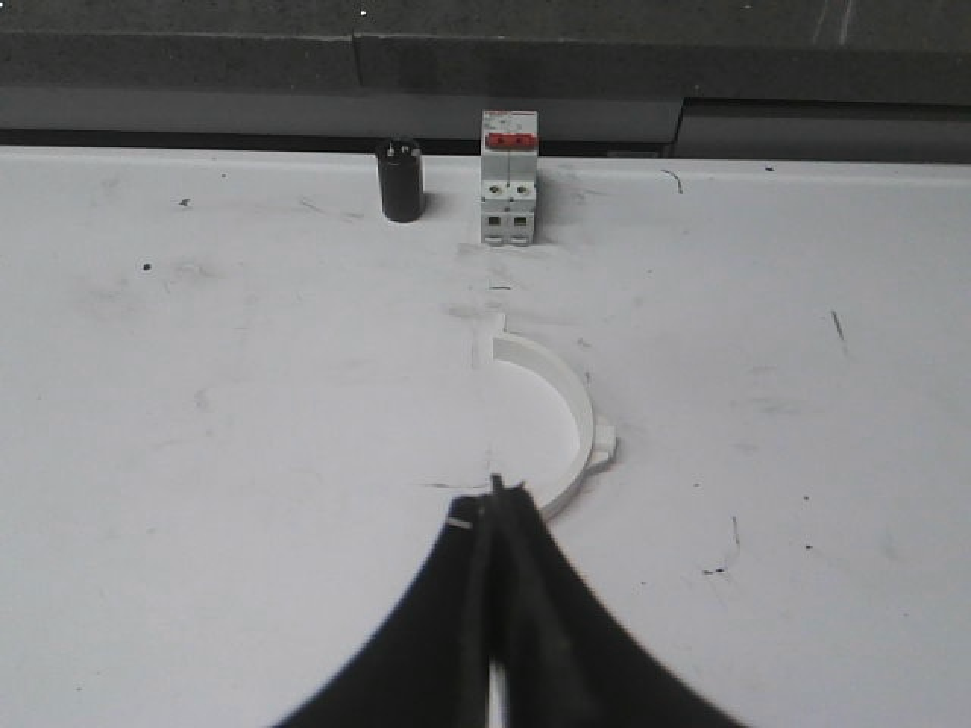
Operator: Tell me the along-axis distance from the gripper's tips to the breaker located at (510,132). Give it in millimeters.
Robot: 388 mm
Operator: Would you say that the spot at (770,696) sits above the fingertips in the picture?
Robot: No
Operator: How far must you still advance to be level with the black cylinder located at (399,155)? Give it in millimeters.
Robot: 399 mm
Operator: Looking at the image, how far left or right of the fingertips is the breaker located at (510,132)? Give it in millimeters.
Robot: Right 13 mm
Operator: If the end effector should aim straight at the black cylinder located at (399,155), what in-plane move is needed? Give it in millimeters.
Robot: Left 59 mm / up 17 mm
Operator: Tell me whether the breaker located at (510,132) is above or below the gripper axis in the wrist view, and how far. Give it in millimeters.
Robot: Up 32 mm
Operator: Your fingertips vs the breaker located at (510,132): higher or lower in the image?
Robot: Lower
